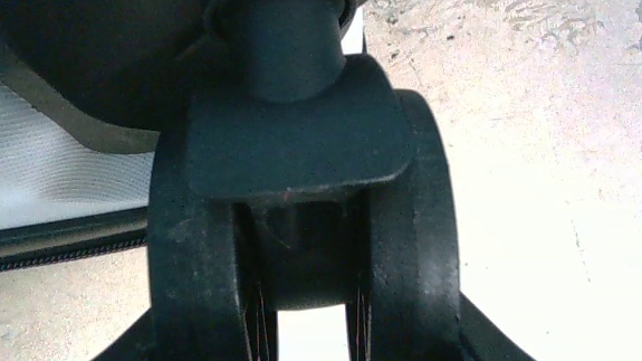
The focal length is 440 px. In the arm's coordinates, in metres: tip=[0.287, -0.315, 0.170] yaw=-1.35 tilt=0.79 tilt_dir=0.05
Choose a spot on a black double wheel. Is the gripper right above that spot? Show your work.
Black double wheel: at (305, 230)
Spot straight below the gripper: (309, 281)
Error right in the image ≈ -0.005 m
Error up in the image ≈ 0.008 m
Image right, in the arm's axes = (cos(yaw), sin(yaw)) = (cos(-1.35), sin(-1.35)) = (0.219, -0.976)
Image up, in the arm's axes = (-sin(yaw), cos(yaw)) = (0.976, 0.219)
Move = error right × image right + error up × image up = -0.005 × (0.219, -0.976) + 0.008 × (0.976, 0.219) = (0.007, 0.007) m
New position = tip + move = (0.287, -0.315) + (0.007, 0.007) = (0.294, -0.308) m
Distance to move = √(0.007² + 0.007²) = 0.010 m
Lined up (within 0.02 m)? 0.010 < 0.02, so yes
